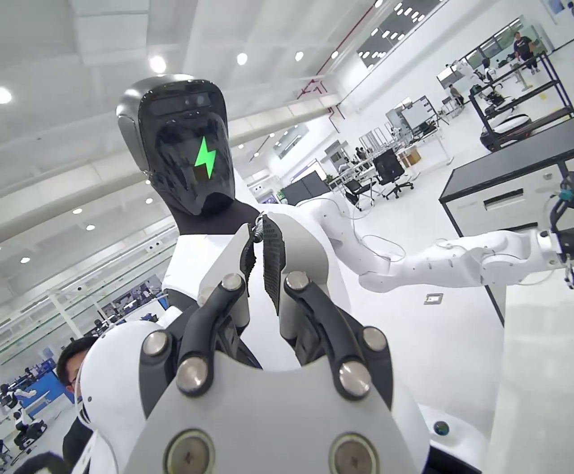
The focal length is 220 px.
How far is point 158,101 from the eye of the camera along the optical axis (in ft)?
0.959

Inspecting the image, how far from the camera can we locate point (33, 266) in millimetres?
4912

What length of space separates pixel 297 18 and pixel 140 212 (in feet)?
20.485

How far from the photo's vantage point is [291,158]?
7.079 meters

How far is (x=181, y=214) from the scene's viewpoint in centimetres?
39.7

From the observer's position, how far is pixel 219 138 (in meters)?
0.372

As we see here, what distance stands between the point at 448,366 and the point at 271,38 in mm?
6122

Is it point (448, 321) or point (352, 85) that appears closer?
point (448, 321)

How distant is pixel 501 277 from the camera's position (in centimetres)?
38.9

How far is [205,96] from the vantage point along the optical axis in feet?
1.082

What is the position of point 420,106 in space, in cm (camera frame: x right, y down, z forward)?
(341.9, -286.2, 470.8)

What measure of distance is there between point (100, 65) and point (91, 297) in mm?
5360

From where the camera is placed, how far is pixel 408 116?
16.062 ft

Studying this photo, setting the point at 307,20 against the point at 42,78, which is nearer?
the point at 42,78

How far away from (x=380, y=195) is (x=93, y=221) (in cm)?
693.9

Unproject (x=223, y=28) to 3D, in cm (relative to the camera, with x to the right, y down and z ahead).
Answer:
(-89.9, -366.2, 372.7)
